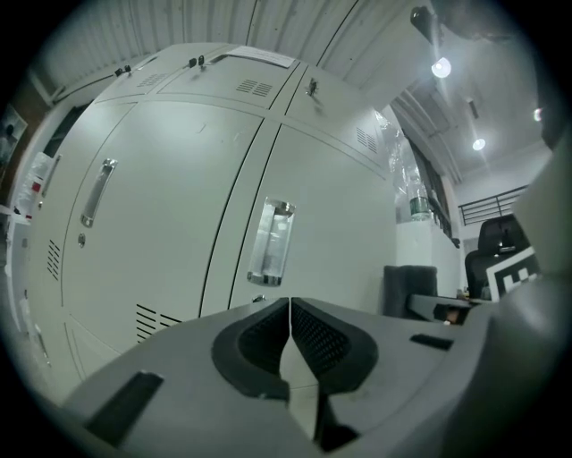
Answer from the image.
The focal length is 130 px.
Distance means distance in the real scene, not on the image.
The vector from the spot at pixel <192, 239> to the spot at pixel <352, 160> has a length of 30.3 cm.
The spot at pixel <332, 190> has a depth from the camera of 20.8 cm.
Measured from the camera, the spot at pixel <281, 118> is 20.5 cm away.
The estimated depth of the spot at pixel <404, 208> from the camera is 38.2 cm.
Between the spot at pixel <299, 114> and the spot at pixel <207, 282>, the more distant from the lens is the spot at pixel <299, 114>.
In this image, the depth of the spot at pixel <352, 160> is roughly 24.0 cm.
The camera is separated from the spot at pixel <192, 239> by 13.6 cm.
